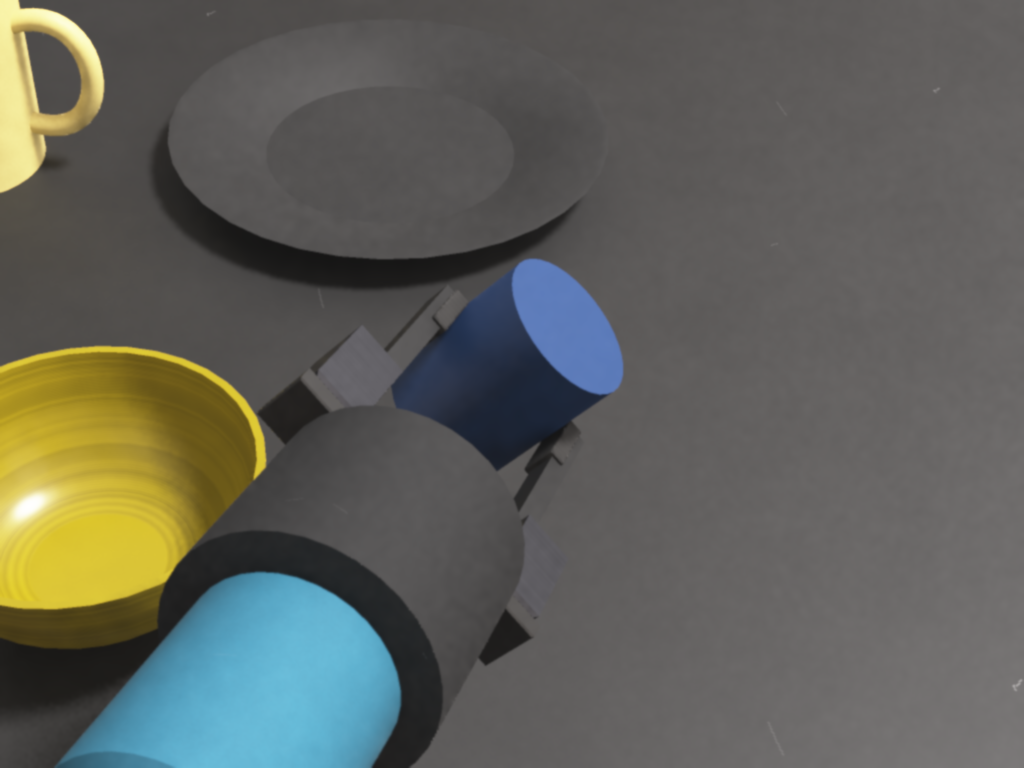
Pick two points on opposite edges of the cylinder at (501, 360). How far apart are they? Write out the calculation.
Actual size ≈ 4.5 cm
Edges: (462, 311), (555, 430)
Apparent size = sqrt((555 - 462)^2 + (430 - 311)^2) = 151 px
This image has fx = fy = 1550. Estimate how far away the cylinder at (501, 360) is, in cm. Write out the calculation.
Depth = focal length * actual size / apparent size = 1550 * 4.5 / 151 = 46.2 cm
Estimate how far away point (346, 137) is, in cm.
77.0
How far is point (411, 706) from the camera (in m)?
0.343
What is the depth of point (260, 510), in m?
0.343
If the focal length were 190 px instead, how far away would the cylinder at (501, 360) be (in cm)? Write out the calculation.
Depth = focal length * actual size / apparent size = 190 * 4.5 / 151 = 5.7 cm
